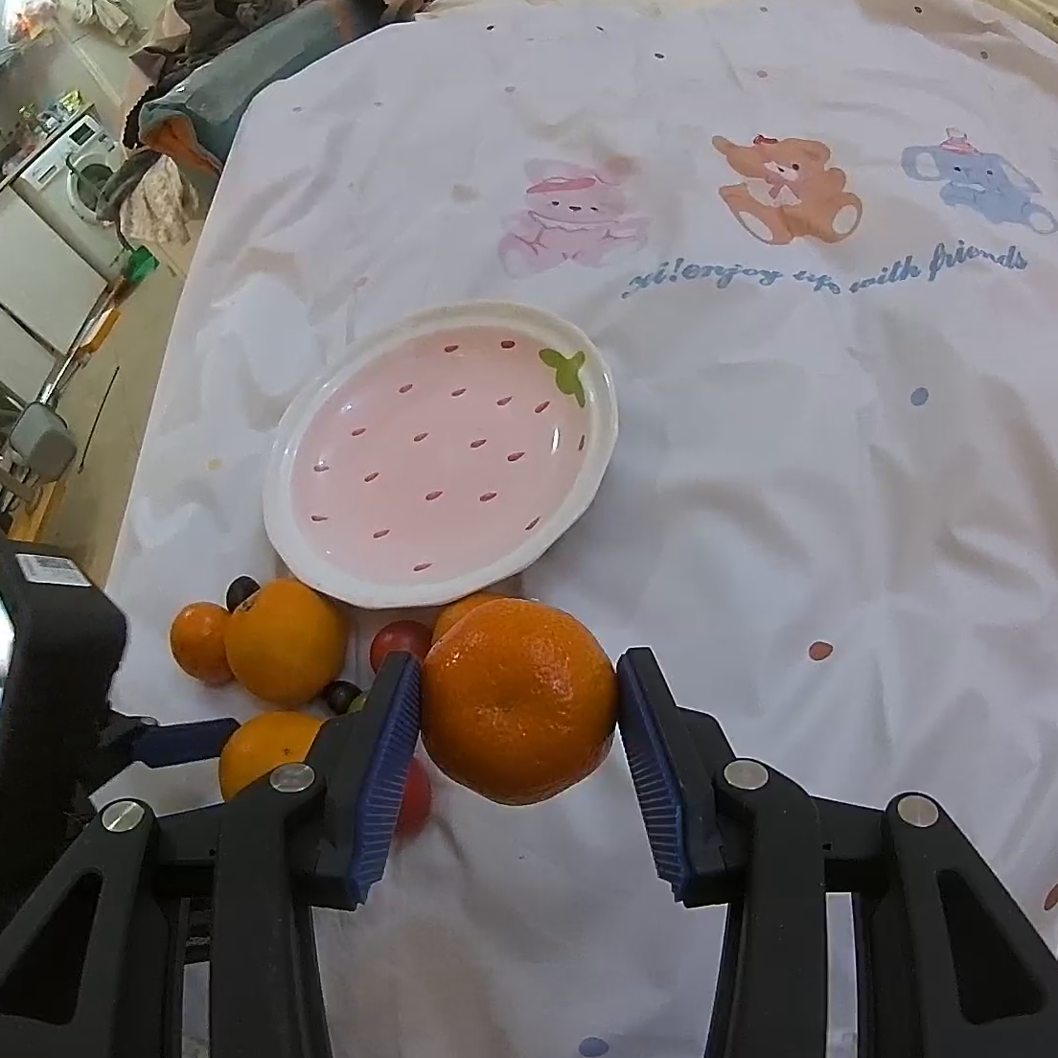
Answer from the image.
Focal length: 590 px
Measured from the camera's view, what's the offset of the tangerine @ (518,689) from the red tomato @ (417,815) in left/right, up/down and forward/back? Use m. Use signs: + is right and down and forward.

(+0.041, -0.090, -0.110)

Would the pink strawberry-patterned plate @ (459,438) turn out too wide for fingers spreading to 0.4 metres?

No

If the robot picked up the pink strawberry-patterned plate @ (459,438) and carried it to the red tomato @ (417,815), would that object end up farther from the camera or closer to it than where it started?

closer

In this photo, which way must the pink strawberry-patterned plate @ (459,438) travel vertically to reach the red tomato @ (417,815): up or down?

down

